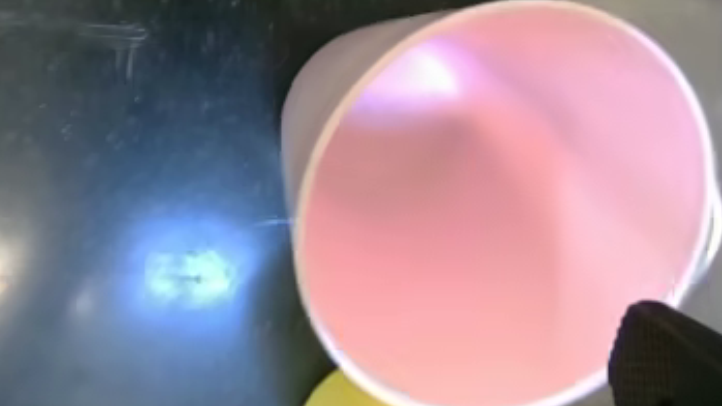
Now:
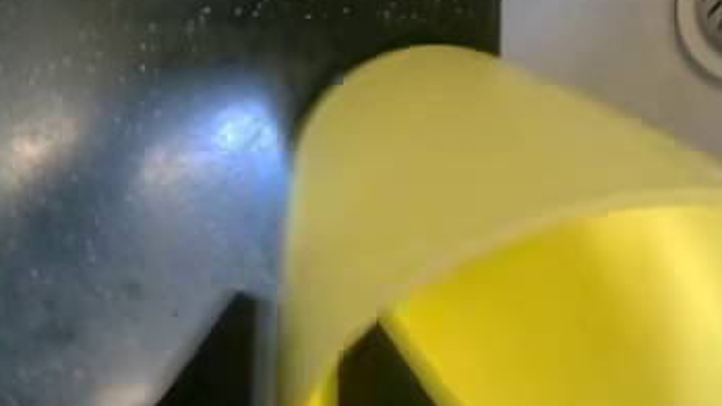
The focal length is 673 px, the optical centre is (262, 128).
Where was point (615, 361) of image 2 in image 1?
out of view
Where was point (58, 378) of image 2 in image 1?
out of view
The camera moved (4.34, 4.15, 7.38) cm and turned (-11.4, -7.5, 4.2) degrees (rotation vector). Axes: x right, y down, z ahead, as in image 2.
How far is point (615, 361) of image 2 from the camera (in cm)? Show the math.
Match in image 1: out of view, so can't triangulate
Depth ≈ 13.0 cm
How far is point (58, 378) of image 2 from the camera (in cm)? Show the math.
Match in image 1: out of view, so can't triangulate
Depth ≈ 16.9 cm
